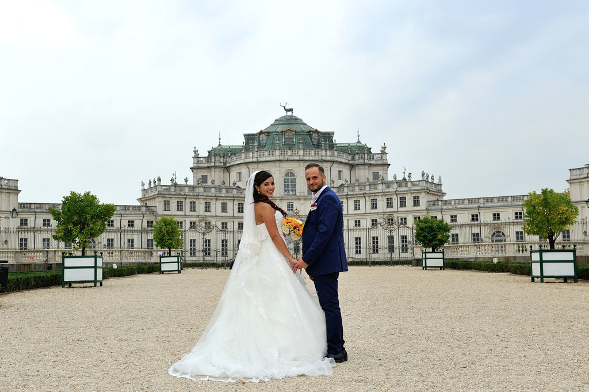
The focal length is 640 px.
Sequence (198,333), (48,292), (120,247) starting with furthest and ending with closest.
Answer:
(120,247) → (48,292) → (198,333)

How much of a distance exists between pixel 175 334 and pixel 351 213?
223 feet

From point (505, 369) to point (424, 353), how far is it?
125cm

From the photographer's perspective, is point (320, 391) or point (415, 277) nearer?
point (320, 391)

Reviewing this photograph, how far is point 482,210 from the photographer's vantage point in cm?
6994

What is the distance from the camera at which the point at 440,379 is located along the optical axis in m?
6.52

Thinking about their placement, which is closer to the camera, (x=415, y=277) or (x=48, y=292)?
(x=48, y=292)

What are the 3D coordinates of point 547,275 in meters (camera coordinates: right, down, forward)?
(8.37, 2.62, 21.03)

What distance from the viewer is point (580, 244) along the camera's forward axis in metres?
38.4

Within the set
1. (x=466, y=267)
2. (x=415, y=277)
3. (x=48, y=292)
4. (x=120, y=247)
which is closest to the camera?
(x=48, y=292)

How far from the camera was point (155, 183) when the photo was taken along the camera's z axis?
3034 inches

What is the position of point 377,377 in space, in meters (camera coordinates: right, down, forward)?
(0.86, 1.90, 6.64)

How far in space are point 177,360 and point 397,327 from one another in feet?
13.5

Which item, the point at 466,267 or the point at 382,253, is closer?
the point at 466,267

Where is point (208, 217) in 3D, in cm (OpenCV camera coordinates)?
(-1029, 261, 7612)

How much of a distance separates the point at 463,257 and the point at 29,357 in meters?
37.1

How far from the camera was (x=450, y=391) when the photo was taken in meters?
6.00

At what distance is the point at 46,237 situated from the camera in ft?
211

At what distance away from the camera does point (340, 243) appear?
304 inches

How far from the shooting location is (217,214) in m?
77.3

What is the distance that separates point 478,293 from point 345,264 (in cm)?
1063

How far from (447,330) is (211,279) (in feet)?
64.4

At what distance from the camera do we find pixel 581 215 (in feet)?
210
